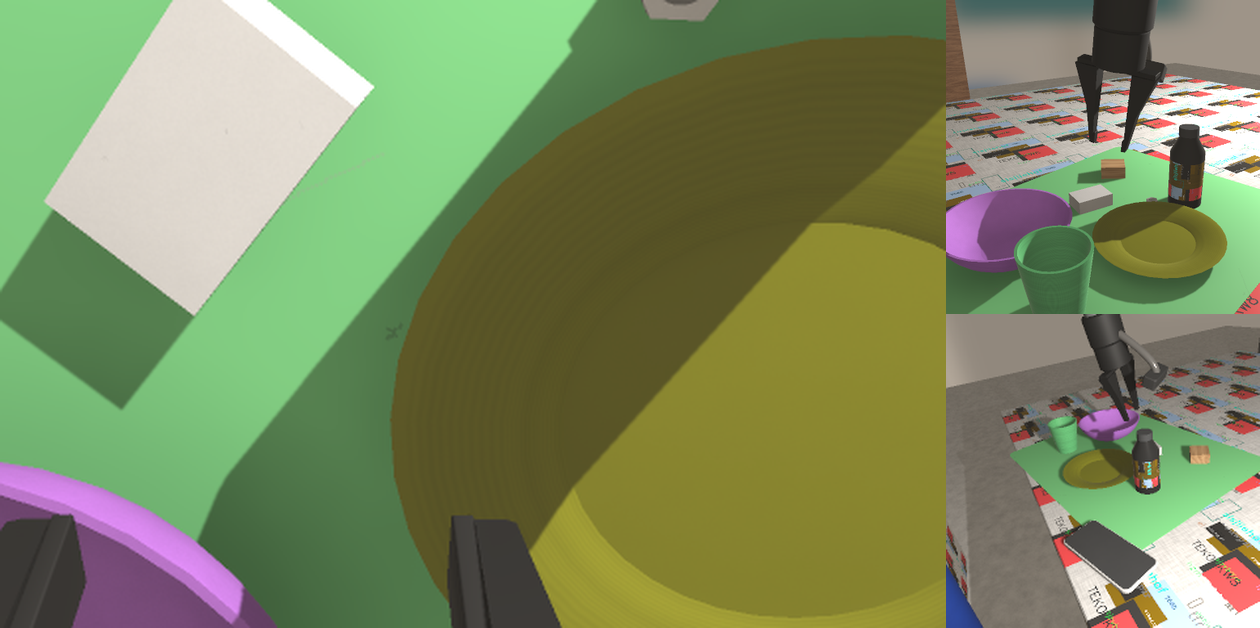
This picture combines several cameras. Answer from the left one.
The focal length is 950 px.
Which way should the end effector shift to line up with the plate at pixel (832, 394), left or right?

Right

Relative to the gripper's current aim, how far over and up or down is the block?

Left: 1.9 cm / up: 0.9 cm

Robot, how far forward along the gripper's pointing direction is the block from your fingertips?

About 9.8 cm

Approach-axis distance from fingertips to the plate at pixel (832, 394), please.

About 8.4 cm

